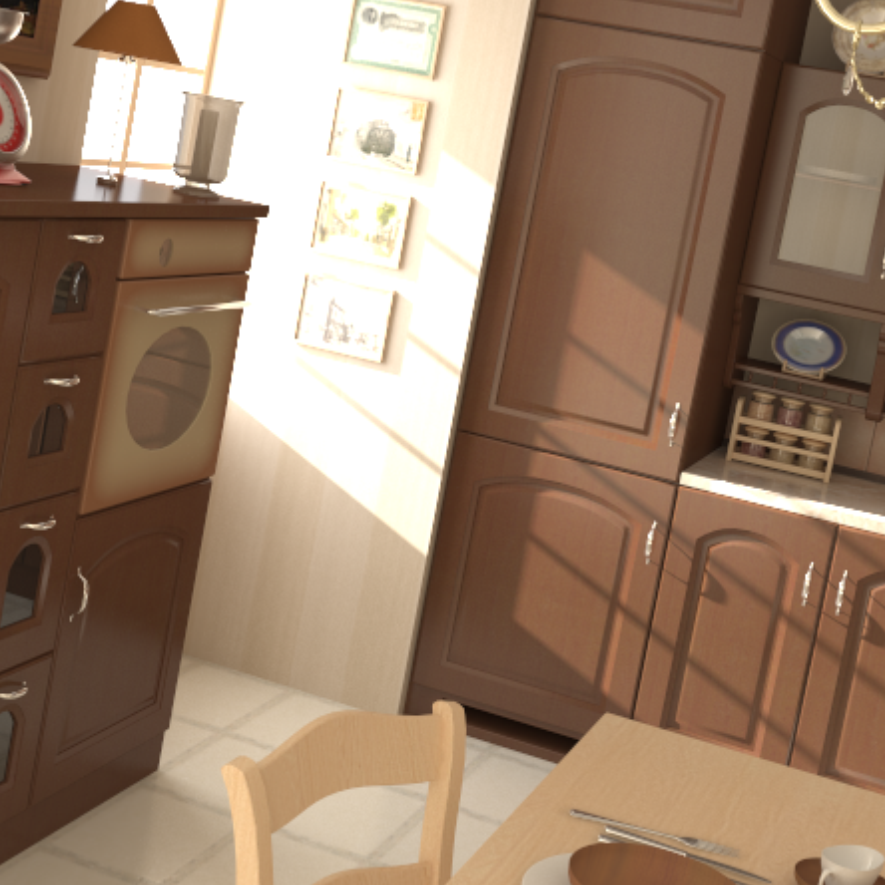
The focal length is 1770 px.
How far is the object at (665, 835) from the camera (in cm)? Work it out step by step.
Edges: (569, 814), (739, 854)
Actual size ~ 22.1 cm
Apparent size = sqrt((739 - 569)**2 + (854 - 814)**2) = 175 px
Depth = focal length * actual size / apparent size = 1770 * 22.1 / 175 = 223.5 cm
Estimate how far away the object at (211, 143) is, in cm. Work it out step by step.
Edges: (213, 95), (196, 195)
Actual size ~ 22.4 cm
Apparent size = sqrt((213 - 196)**2 + (195 - 95)**2) = 101 px
Depth = focal length * actual size / apparent size = 1770 * 22.4 / 101 = 392.6 cm
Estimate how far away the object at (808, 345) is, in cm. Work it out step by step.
Edges: (772, 348), (845, 348)
Actual size ~ 20.1 cm
Apparent size = 845 - 772 = 73 px
Depth = focal length * actual size / apparent size = 1770 * 20.1 / 73 = 487.4 cm
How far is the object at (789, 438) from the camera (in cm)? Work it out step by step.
Edges: (730, 419), (837, 444)
Actual size ~ 30.0 cm
Apparent size = sqrt((837 - 730)**2 + (444 - 419)**2) = 110 px
Depth = focal length * actual size / apparent size = 1770 * 30.0 / 110 = 482.7 cm
